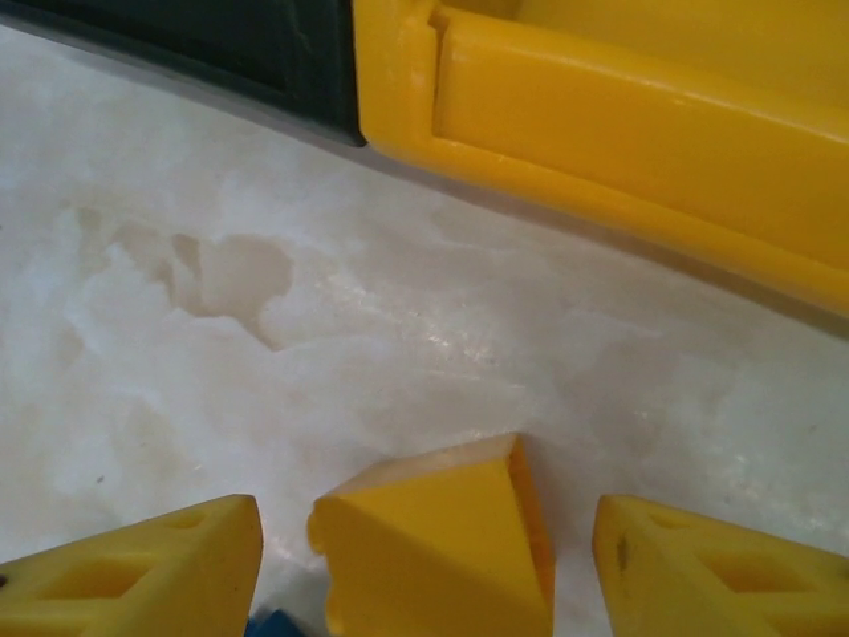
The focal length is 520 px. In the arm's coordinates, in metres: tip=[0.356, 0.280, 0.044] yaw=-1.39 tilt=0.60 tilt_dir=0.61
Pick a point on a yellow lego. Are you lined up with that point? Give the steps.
Yellow lego: at (431, 544)
Spot straight below the gripper: (430, 519)
Gap right in the picture ≈ 0.000 m
Gap up in the picture ≈ -0.005 m
Picture right, in the arm's axes = (cos(yaw), sin(yaw)) = (cos(-1.39), sin(-1.39)) = (0.180, -0.984)
Picture up, in the arm's axes = (-sin(yaw), cos(yaw)) = (0.984, 0.180)
Move = gap right × picture right + gap up × picture up = 0.000 × (0.180, -0.984) + (-0.005) × (0.984, 0.180) = (-0.005, -0.001) m
Target = tip + move = (0.356, 0.280) + (-0.005, -0.001) = (0.351, 0.279) m
Length of the move = √((-0.005)² + (-0.001)²) = 0.005 m
Lined up (within 0.02 m)? 0.005 < 0.02, so yes
